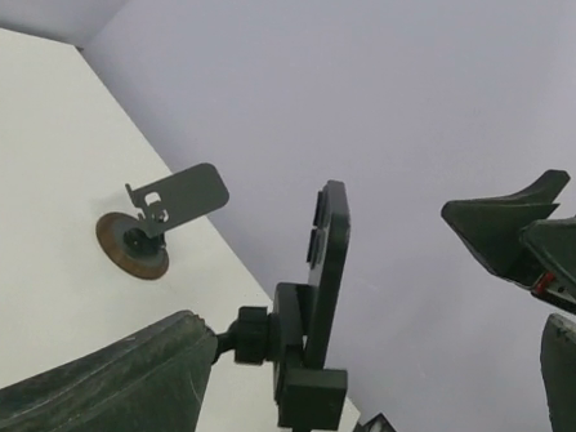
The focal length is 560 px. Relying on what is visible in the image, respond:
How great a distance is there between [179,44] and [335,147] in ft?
0.931

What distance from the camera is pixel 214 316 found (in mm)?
724

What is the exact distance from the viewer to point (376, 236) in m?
0.843

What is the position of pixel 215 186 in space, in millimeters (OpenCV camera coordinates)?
(-78, -32, 660)

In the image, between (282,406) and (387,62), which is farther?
(387,62)

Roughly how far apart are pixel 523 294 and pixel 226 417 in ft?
1.508

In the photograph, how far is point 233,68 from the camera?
34.79 inches

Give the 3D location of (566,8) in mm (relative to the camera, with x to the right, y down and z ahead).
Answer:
(377, -284, 726)

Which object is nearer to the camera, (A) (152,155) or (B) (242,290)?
(B) (242,290)

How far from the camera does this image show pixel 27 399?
93 mm

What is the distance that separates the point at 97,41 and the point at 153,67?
0.331 feet

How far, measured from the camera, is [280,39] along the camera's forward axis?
85.6 cm

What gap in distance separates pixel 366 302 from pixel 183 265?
284 mm

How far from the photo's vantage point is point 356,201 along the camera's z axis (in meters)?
0.847

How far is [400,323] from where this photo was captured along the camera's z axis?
84.7 cm

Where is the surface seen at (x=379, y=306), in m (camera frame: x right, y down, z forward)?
(0.143, 0.140, 0.854)

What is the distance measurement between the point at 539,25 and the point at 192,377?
76.6 cm

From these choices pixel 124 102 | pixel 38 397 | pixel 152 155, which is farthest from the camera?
pixel 124 102

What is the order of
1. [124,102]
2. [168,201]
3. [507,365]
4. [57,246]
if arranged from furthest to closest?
1. [124,102]
2. [507,365]
3. [168,201]
4. [57,246]

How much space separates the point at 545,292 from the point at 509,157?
0.433 metres

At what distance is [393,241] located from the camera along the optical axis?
2.744 feet

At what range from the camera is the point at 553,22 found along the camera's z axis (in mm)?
733

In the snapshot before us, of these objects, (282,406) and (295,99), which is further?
(295,99)
